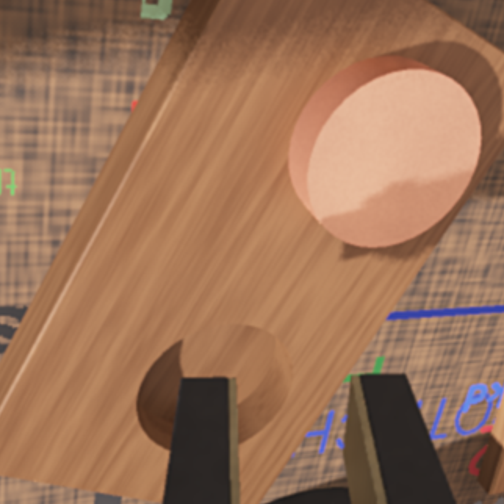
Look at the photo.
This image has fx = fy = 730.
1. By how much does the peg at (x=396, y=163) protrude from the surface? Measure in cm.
1.0
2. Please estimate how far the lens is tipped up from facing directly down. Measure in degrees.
37
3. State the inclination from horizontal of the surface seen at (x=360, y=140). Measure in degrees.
0
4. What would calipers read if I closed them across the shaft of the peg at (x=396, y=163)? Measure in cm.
3.9
